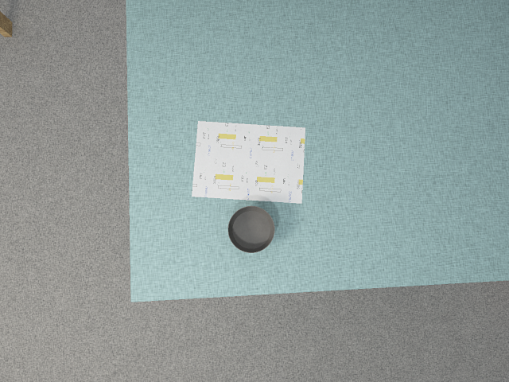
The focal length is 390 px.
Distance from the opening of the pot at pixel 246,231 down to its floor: 4.6cm
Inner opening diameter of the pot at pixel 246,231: 11.6cm
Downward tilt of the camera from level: 83°
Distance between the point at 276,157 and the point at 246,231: 21.9cm
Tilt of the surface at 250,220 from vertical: 90°
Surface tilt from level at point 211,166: 0°
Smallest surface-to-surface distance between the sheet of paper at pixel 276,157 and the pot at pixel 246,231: 2.9cm
